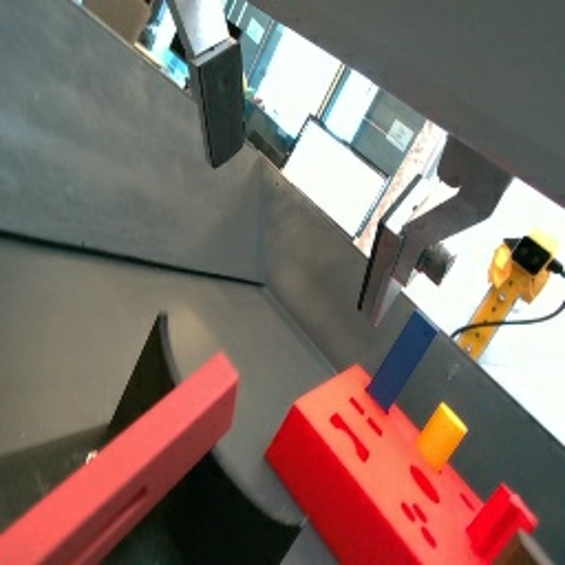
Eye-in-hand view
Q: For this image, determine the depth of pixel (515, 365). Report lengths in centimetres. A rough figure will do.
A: approx. 69 cm
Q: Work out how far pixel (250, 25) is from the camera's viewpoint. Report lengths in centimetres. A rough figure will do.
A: approx. 488 cm
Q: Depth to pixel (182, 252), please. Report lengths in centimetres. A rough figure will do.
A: approx. 47 cm
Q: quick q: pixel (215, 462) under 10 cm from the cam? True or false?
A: false
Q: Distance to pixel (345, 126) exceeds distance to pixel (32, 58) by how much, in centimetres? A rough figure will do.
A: approx. 417 cm
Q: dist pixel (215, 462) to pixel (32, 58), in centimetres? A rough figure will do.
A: approx. 33 cm
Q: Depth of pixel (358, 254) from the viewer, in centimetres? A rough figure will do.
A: approx. 61 cm
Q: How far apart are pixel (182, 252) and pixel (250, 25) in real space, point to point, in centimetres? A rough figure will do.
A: approx. 520 cm
